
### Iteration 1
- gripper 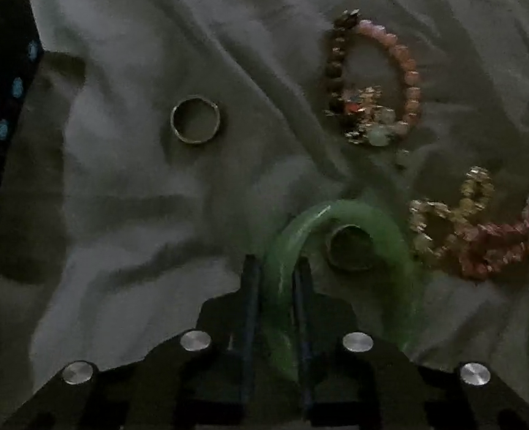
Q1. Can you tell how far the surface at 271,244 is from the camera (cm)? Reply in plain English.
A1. I'd say 14.1 cm.

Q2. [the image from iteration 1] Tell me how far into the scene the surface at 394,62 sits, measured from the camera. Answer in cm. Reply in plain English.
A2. 17.8 cm or so.


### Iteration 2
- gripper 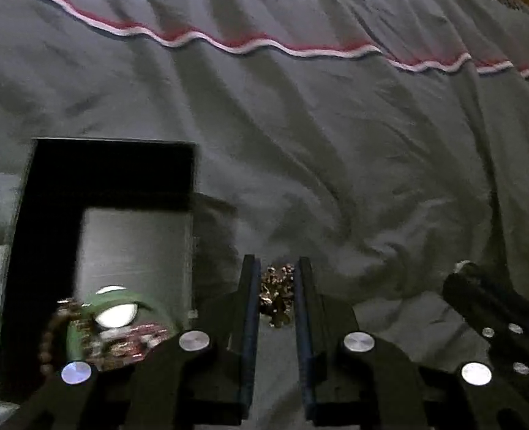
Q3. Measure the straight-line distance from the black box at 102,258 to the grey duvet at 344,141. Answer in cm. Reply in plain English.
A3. About 21.8 cm, straight-line.

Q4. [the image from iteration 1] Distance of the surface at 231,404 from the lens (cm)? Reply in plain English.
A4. 6.7 cm from the camera.

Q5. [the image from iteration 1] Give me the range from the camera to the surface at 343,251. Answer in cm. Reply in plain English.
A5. Looks like 15.3 cm.

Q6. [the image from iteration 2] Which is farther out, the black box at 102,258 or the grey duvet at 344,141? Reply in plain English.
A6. It would be the grey duvet.

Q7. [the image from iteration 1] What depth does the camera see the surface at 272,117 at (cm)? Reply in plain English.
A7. The surface at 272,117 sits about 15.6 cm away.

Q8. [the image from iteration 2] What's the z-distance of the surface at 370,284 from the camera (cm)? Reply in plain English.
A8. Around 27.7 cm.

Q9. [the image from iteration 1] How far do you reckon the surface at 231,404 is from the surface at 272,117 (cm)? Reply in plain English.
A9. It comes to 11.9 cm.

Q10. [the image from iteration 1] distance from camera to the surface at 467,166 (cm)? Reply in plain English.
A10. The camera is 17.5 cm from the surface at 467,166.

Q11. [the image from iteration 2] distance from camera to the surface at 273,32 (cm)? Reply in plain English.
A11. Close to 37.0 cm.

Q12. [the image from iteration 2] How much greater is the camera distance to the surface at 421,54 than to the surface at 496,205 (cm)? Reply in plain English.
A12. Something like 8.9 cm.

